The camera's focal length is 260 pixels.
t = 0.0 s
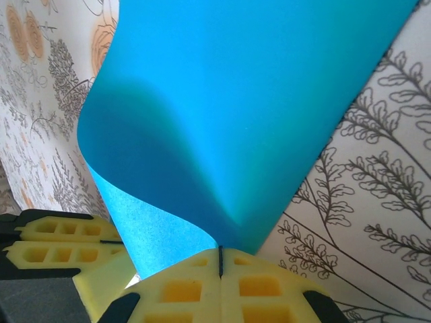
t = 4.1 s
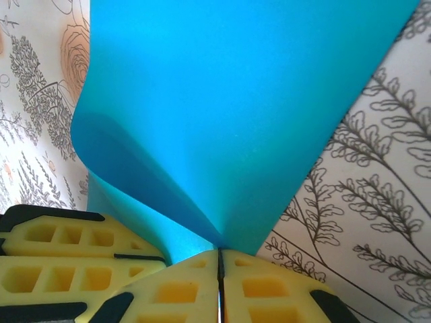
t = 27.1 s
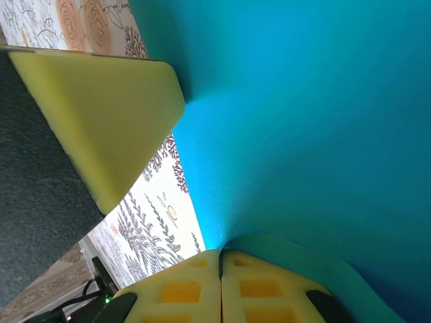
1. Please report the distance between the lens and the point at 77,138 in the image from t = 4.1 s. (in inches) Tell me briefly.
Depth: 4.9 inches.
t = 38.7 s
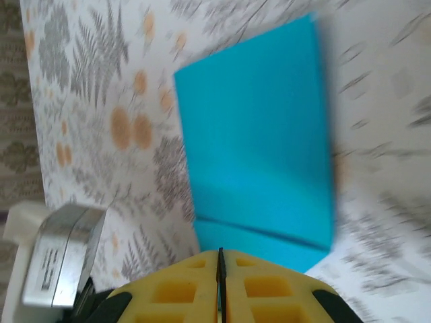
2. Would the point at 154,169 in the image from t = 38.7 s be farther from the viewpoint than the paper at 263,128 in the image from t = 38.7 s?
Yes.
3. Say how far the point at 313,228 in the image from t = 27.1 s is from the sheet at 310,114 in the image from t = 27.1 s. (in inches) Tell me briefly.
Around 1.1 inches.
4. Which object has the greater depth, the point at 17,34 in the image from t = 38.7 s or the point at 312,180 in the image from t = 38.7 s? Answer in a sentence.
I'd go with the point at 17,34 in the image from t = 38.7 s.
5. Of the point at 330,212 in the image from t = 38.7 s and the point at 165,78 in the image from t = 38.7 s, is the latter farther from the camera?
Yes.
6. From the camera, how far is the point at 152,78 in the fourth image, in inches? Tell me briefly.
Roughly 7.8 inches.
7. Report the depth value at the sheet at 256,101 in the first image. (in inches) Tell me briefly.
Depth: 2.7 inches.
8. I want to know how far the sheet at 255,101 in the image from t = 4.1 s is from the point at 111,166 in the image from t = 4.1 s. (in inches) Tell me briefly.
About 3.1 inches apart.
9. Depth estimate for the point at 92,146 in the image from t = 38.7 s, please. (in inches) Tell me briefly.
Roughly 11.9 inches from the viewpoint.
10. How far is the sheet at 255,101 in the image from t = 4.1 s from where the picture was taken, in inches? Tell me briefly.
About 2.6 inches.
